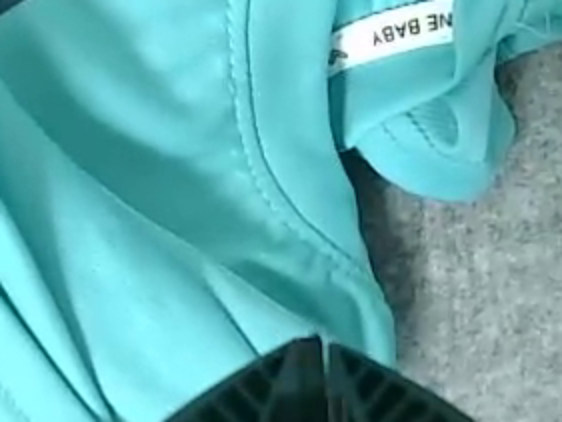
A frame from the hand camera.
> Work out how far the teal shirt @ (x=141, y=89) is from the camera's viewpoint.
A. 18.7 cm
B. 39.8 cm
A
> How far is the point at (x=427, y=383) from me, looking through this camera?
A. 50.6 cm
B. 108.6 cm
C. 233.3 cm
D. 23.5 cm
D
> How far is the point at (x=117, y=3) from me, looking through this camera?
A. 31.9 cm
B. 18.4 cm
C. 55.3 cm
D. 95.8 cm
B
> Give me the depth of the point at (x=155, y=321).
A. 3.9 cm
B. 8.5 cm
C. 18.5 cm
C
